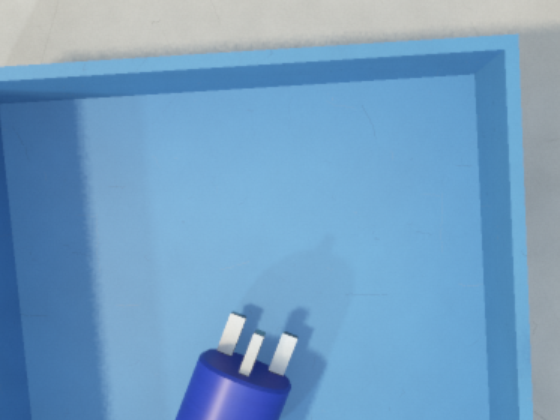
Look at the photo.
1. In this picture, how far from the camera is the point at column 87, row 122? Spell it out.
three hundred fifty millimetres
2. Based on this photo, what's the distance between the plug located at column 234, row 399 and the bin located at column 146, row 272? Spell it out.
seventy-one millimetres
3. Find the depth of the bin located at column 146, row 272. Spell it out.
three hundred fifty millimetres
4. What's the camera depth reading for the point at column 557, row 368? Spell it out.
three hundred forty millimetres
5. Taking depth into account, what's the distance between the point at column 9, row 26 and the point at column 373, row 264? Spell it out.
one hundred seventy-three millimetres
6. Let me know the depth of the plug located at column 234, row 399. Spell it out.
three hundred ten millimetres
